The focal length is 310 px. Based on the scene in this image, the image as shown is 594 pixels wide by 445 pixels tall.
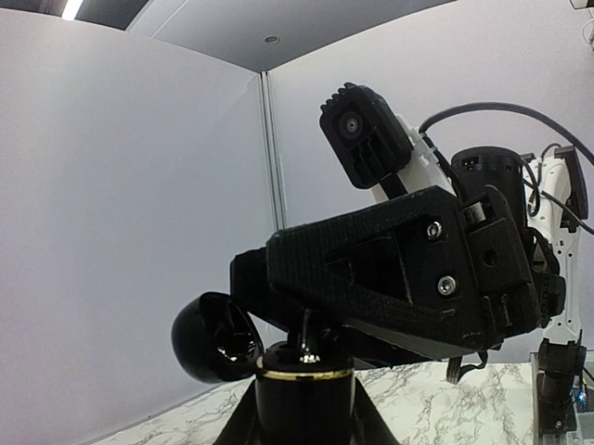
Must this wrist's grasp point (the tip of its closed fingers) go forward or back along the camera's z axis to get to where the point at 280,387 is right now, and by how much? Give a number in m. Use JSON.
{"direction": "back", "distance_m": 0.023}

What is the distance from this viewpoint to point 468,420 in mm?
432

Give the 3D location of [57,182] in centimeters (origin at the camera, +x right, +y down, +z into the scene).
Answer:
(-49.6, -9.4, 49.5)

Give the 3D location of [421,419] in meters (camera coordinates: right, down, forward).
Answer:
(0.219, 0.352, 0.475)

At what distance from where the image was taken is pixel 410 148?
154mm

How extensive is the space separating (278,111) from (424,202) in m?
0.969

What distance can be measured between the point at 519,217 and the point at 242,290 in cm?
18.1

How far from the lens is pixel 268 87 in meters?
1.005

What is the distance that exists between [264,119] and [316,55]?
0.276 m

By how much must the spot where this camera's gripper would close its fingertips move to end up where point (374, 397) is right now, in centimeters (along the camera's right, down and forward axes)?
(15.2, 30.7, 49.9)

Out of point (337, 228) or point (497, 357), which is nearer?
point (337, 228)

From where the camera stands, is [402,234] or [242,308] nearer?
[242,308]

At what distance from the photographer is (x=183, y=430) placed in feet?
1.693

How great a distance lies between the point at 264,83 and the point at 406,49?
0.500m

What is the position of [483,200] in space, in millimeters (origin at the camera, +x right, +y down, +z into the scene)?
(80, -12, 124)

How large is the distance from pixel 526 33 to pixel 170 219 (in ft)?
3.247

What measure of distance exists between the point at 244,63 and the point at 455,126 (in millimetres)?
2323

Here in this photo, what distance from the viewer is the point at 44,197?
1.548ft

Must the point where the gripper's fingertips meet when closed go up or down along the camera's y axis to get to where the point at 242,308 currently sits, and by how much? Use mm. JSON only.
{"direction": "up", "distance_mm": 28}

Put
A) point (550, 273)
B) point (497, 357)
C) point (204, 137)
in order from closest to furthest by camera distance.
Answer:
point (550, 273)
point (497, 357)
point (204, 137)

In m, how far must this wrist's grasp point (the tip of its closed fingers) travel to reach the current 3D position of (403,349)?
0.041

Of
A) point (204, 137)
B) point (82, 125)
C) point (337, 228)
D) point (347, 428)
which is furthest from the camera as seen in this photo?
point (204, 137)

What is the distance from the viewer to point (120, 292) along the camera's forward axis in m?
0.592

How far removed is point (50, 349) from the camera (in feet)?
1.455

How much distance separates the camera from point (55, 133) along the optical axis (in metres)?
0.488

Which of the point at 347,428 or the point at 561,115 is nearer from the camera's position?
the point at 347,428

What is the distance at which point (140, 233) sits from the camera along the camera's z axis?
0.647 m
